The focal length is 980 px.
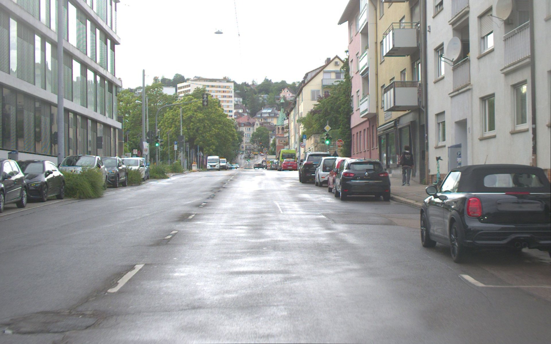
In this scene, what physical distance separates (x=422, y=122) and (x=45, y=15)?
21.6 m

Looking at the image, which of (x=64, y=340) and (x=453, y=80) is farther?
(x=453, y=80)

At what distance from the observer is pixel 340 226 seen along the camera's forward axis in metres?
20.6

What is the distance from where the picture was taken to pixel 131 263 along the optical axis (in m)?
13.7

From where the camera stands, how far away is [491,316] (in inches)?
369

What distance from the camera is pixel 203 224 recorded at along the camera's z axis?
69.8 feet

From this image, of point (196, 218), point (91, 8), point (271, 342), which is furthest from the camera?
point (91, 8)

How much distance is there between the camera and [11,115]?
152ft

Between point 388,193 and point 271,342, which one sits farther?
point 388,193

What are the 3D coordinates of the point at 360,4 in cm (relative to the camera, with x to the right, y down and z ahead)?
(623, -1177, 7077)

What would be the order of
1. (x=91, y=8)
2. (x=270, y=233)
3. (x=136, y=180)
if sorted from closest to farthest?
1. (x=270, y=233)
2. (x=136, y=180)
3. (x=91, y=8)

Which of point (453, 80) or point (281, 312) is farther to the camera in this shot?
point (453, 80)

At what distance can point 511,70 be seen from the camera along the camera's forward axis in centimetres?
2962

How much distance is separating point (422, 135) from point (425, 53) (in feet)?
12.9

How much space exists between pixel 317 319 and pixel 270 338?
100cm

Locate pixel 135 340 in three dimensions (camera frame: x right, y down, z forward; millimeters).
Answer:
(-1123, 1385, 7978)

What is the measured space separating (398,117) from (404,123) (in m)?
1.97

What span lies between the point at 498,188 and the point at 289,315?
231 inches

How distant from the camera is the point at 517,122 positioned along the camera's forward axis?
97.0 ft

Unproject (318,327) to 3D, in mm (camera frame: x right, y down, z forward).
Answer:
(402, 1404, 8738)

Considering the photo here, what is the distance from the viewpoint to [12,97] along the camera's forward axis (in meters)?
46.6

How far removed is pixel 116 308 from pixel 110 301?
287 millimetres

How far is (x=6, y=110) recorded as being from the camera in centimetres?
4539
